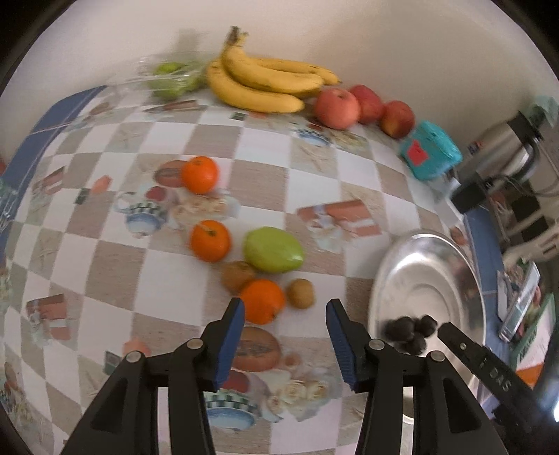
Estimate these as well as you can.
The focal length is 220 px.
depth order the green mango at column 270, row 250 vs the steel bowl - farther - the steel bowl
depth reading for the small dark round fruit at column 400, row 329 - 18.4 centimetres
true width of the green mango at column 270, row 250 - 5.0 centimetres
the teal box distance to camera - 26.7 centimetres
